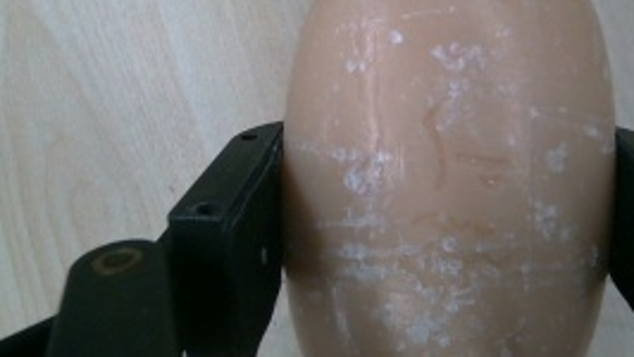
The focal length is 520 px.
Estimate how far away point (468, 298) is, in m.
0.071
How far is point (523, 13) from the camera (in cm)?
7.4
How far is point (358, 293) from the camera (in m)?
0.074
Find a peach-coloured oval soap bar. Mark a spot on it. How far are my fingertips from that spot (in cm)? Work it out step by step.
Where the fingertips would meet: at (430, 158), depth ≈ 11.2 cm
Peach-coloured oval soap bar: at (449, 163), depth ≈ 7.1 cm
Forward = object depth − fingertip depth = 7.1 − 11.2 = -4.1 cm
Right of the fingertips ≈ -0.1 cm
Down from the fingertips ≈ -0.2 cm
Total distance = √(forward² + right² + down²) = √((-4.1)² + (-0.1)² + (-0.2)²) = 4.1 cm
